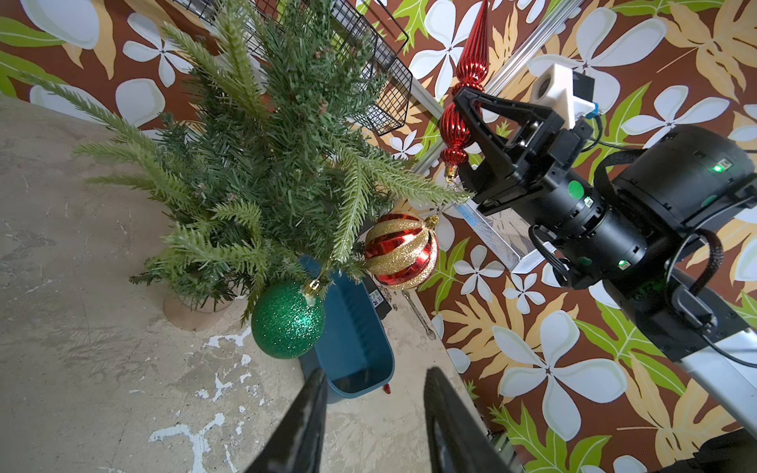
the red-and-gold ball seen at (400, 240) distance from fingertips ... 0.154 metres
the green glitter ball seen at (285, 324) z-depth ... 0.193 metres
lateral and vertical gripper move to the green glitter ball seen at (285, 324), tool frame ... left: 0.067 metres; down: 0.054 metres
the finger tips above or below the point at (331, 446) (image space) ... above
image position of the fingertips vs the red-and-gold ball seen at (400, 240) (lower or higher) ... lower
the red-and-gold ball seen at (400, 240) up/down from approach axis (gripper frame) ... down: 0.026 metres
